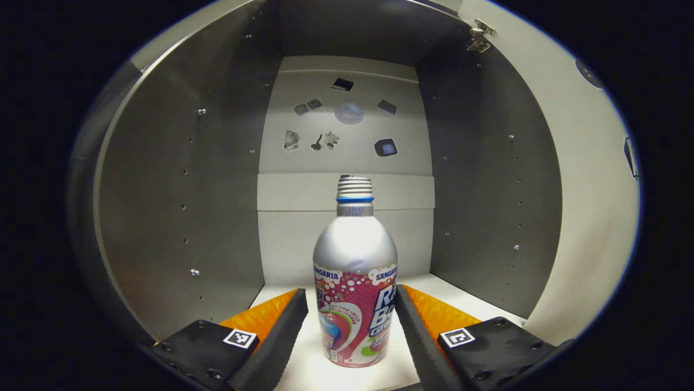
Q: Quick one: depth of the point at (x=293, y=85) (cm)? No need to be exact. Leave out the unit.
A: 36
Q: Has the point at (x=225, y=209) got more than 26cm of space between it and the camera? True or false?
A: false
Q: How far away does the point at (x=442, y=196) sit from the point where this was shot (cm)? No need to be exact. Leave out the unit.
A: 35
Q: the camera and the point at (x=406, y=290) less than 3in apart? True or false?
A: false
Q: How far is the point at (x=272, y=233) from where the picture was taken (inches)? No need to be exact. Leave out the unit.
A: 13
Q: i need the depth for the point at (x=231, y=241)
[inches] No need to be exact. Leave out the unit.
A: 8
